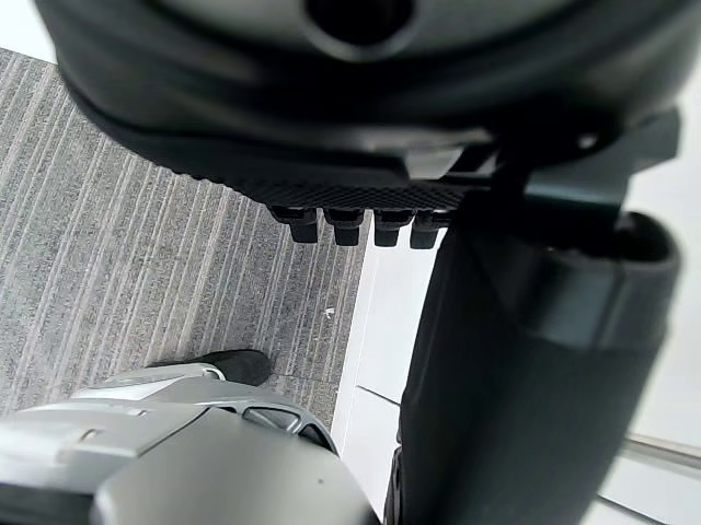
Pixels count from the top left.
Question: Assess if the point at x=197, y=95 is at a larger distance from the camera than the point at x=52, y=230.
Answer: No

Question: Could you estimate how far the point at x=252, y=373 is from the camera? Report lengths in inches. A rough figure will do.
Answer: 21

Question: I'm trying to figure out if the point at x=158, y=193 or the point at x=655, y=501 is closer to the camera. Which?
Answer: point at x=655, y=501

